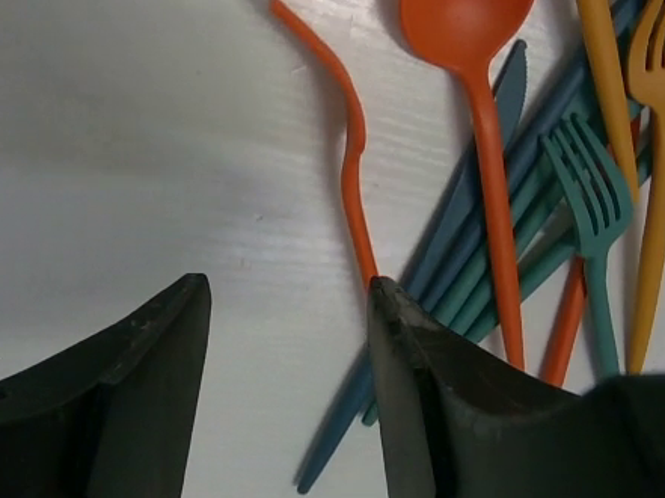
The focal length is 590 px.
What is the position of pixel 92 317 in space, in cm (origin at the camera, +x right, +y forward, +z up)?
(-7.7, 18.7, -2.2)

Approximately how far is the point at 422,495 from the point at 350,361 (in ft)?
0.45

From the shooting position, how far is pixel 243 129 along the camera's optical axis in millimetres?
170

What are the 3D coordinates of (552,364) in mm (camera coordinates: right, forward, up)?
(88, 241, -46)

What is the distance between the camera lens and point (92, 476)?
0.07 metres

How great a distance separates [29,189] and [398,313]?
0.11m

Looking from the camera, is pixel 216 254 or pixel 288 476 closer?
pixel 216 254

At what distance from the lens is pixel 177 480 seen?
0.12 metres

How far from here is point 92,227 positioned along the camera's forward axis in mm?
173

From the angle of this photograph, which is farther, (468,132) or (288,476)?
(288,476)

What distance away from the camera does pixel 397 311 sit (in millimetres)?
117

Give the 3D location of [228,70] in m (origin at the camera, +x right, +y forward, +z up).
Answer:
(-0.029, 0.161, 0.050)

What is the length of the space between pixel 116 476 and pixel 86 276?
4.43 inches

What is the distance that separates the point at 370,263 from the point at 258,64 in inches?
2.92

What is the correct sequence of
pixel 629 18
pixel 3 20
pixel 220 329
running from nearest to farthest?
pixel 3 20 < pixel 629 18 < pixel 220 329

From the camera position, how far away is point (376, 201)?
0.19 meters

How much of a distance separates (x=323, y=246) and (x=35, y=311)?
0.307ft

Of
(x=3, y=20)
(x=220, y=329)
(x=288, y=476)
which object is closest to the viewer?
(x=3, y=20)

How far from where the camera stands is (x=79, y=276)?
0.590 feet

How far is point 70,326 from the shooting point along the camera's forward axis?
187 mm

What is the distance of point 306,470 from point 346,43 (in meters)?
0.17

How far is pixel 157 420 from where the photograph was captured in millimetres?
101
